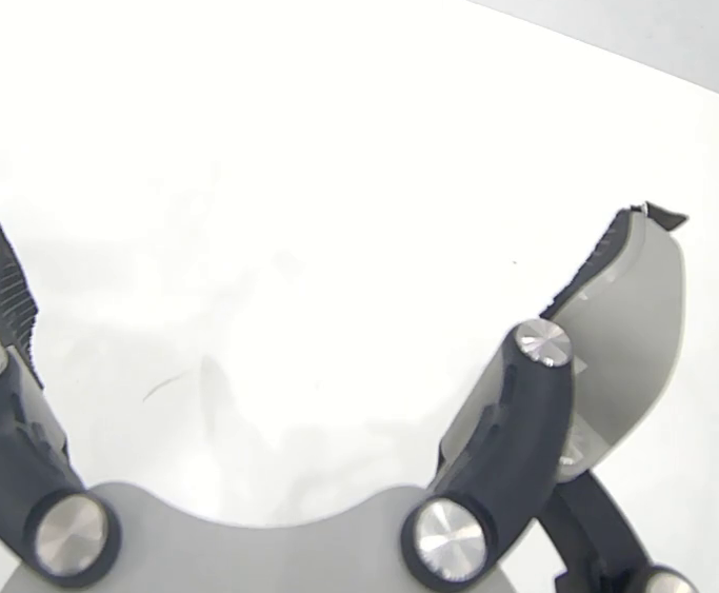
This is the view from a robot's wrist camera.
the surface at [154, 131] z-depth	11.5 inches
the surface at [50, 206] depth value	11.2 inches
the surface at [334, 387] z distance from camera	10.6 inches
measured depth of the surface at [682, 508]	10.3 inches
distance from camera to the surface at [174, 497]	10.3 inches
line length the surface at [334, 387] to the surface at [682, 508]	6.6 inches
